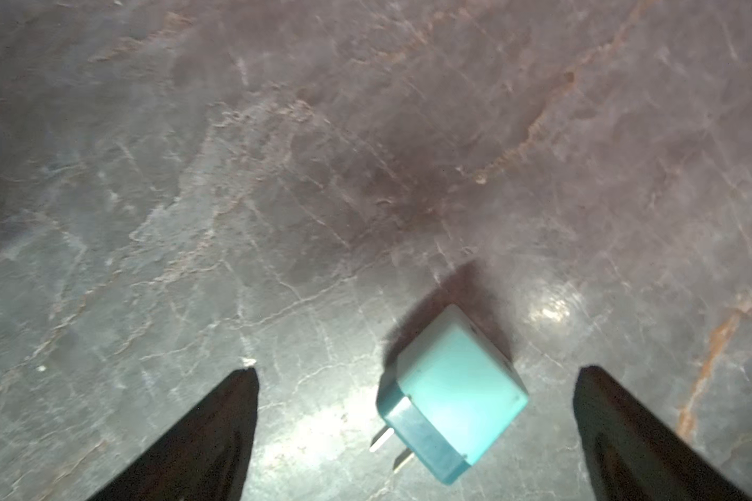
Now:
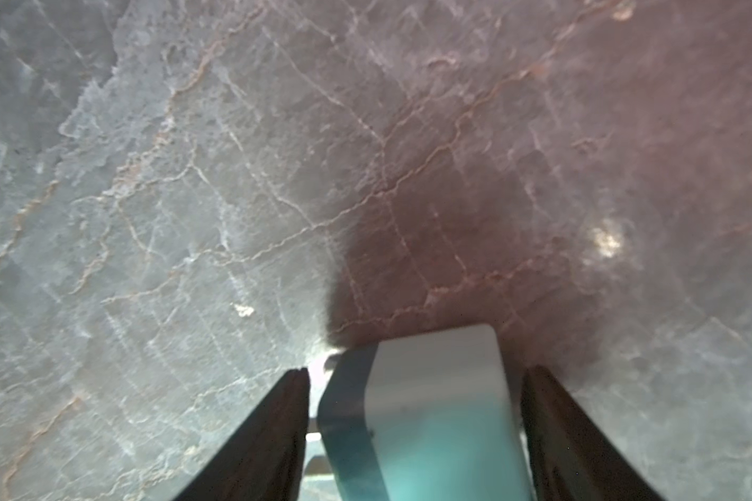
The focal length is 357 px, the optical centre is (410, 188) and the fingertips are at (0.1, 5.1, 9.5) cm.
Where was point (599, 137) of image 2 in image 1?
[473, 246]
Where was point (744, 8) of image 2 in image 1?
[540, 180]
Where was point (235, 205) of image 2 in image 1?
[250, 287]
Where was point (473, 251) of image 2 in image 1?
[404, 315]
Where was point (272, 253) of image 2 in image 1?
[273, 319]
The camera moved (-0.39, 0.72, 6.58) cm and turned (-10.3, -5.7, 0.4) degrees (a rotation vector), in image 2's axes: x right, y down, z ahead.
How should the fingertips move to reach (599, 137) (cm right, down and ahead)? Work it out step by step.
In image 1: (473, 246)
Lens distortion: small
Without the rotation = (473, 246) rotated by (10.3, 5.7, -0.4) degrees = (510, 181)
Shift in x = 510 - 599 = -89 px
Pixels from centre = 510 - 410 = 100 px
Depth = (focal length * move right - pixels from centre * move ahead) / shift = (357 * (-0.39) - 100 * 6.58) / (-89) = (-139.23 - 658) / (-89) = -797.23 / (-89) = 9.0 cm
Right of the camera = (x - centre x) * depth / focal length = (599 - 410) * 9.0 / 357 = 4.8 cm
Down from the camera = (y - centre y) * depth / focal length = (137 - 188) * 9.0 / 357 = -1.3 cm
Offset = (right, down, depth) - fingertips = (4.8, -1.3, 9.0) - (0.1, 5.1, 9.5) = (4.7, -6.4, -0.5) cm
If I closed now, would that point be between the fingertips? no
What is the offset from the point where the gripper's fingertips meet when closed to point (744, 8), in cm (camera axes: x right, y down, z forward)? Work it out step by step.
In image 1: (540, 180)
Lens distortion: small
Without the rotation = (540, 180) rotated by (10.3, 5.7, -0.4) degrees = (585, 112)
Shift in x = 585 - 744 = -159 px
Pixels from centre = 585 - 410 = 175 px
Depth = (focal length * move right - pixels from centre * move ahead) / shift = (357 * (-0.39) - 175 * 6.58) / (-159) = (-139.23 - 1151.5) / (-159) = -1290.73 / (-159) = 8.1 cm
Right of the camera ~ 7.6 cm
Down from the camera ~ -3.8 cm
Offset = (right, down, depth) - fingertips = (7.6, -3.8, 8.1) - (0.1, 5.1, 9.5) = (7.5, -8.9, -1.4) cm
If I closed now, would that point be between the fingertips? no
